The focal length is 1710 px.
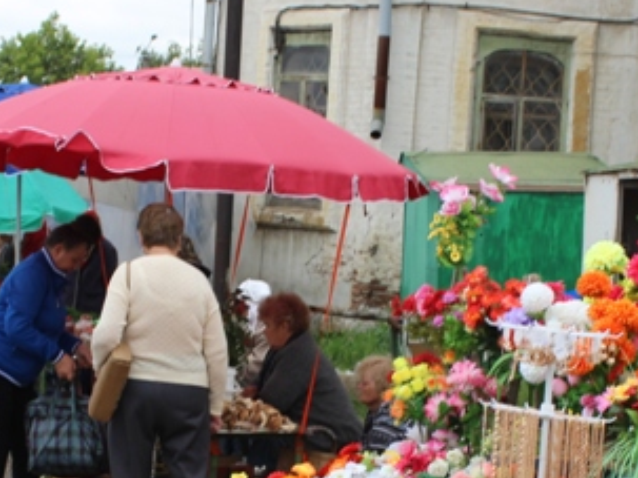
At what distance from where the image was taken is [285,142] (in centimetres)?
933

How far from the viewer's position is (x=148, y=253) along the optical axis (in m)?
8.45

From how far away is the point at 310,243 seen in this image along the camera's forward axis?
21109 millimetres

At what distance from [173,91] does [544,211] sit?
9.96 metres

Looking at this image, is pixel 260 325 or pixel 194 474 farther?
pixel 260 325

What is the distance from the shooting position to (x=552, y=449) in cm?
538

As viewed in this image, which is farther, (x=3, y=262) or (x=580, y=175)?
(x=580, y=175)

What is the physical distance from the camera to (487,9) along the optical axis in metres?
20.1

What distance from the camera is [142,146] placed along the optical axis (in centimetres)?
884

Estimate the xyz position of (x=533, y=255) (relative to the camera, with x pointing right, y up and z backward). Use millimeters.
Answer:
(2352, -190, -18899)

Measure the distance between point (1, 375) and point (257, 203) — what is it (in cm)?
1234

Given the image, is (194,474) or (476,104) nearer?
(194,474)

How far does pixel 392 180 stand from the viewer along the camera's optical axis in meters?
9.64

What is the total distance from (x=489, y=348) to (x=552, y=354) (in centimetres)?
155

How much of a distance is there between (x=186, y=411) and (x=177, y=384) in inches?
5.6

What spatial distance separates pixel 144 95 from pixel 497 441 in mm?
4298

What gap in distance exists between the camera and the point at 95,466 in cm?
920

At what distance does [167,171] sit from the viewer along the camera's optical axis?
8.77 metres

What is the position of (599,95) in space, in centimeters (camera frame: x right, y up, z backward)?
(328, 167, -2042)

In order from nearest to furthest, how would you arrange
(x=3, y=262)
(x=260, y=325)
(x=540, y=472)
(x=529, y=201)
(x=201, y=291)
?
(x=540, y=472) < (x=201, y=291) < (x=260, y=325) < (x=3, y=262) < (x=529, y=201)

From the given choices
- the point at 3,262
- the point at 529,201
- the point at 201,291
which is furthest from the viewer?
the point at 529,201

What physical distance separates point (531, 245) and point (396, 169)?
30.5 ft

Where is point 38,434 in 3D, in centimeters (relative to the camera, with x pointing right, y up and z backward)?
(-150, -105, -909)
